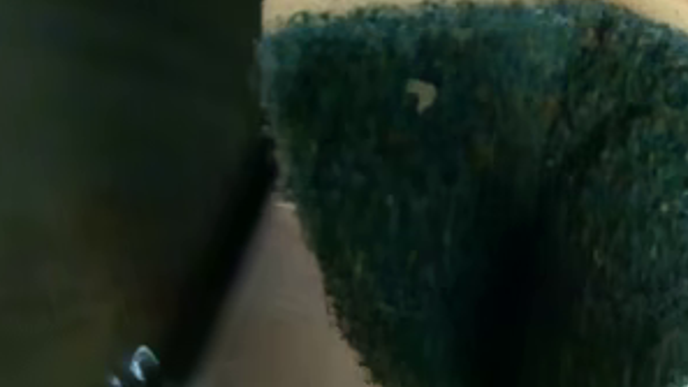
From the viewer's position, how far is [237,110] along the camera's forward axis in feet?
1.029

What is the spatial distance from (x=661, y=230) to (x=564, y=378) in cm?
1.6

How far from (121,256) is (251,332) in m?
0.057

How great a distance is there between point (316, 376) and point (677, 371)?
26.9 cm

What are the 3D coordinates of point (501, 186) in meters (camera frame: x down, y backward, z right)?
(-0.001, -0.063, 0.013)

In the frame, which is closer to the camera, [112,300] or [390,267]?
[390,267]

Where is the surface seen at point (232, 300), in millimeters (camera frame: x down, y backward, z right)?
(41, -312, -41)

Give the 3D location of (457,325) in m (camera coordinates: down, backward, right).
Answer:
(0.012, -0.067, 0.010)

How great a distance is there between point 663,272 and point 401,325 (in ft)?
0.075

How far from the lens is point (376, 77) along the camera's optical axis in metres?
0.057

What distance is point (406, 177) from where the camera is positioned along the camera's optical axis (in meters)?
0.061

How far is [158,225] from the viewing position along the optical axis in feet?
0.990

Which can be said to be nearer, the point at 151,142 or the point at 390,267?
the point at 390,267

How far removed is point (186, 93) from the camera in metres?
0.307

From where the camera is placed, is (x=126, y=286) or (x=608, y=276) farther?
(x=126, y=286)

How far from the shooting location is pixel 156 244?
30.1 cm

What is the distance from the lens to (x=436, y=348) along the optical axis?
0.067 meters

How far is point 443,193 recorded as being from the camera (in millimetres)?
62

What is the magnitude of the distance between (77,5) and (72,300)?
0.106 meters

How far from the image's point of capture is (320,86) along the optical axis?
0.057 metres
